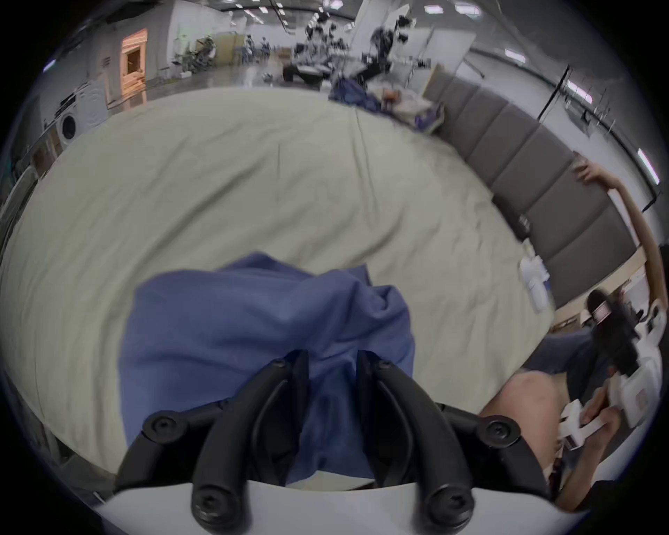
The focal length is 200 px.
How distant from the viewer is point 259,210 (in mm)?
211

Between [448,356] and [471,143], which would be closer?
[448,356]

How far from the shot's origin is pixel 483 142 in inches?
19.62

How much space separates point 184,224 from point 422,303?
281mm

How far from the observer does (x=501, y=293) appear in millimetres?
265

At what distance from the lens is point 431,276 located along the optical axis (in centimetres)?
23.3

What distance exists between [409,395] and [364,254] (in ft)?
0.556

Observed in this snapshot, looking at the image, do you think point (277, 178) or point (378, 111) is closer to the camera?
point (277, 178)

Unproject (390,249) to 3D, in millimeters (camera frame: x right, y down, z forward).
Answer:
(68, -24, 236)

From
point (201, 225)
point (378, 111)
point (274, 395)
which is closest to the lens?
point (274, 395)

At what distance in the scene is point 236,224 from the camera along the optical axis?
0.193 meters

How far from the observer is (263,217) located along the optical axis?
208 millimetres

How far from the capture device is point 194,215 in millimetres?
184

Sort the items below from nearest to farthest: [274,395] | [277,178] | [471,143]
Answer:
[274,395], [277,178], [471,143]

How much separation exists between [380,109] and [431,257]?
29.52 inches

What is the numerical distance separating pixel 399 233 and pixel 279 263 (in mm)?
168

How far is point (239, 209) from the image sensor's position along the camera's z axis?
0.205 meters

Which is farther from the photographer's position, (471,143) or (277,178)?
(471,143)

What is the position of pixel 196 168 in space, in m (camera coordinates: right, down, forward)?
(-0.203, -0.147, 0.221)

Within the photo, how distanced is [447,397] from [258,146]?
1.451 ft

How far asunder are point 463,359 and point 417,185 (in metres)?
0.319

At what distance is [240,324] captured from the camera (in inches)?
4.57

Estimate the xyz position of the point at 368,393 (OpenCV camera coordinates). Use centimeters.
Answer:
(1.6, 6.1, 8.3)
